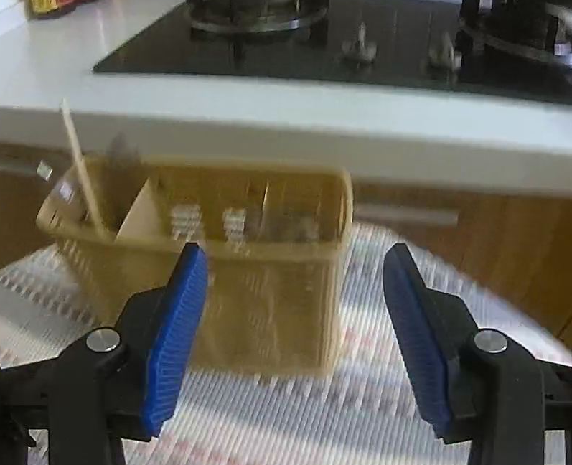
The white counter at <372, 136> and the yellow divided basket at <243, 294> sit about 19.1 centimetres from each other.
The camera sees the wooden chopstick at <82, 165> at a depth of 26.5 centimetres.
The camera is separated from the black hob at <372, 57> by 45.4 centimetres.
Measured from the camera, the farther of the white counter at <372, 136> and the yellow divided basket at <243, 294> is the white counter.
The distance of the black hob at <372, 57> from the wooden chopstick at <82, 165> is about 33.4 centimetres.
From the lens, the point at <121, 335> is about 8.5 centimetres away.
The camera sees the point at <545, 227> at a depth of 42.5 centimetres.
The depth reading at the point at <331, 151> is 38.1 centimetres.
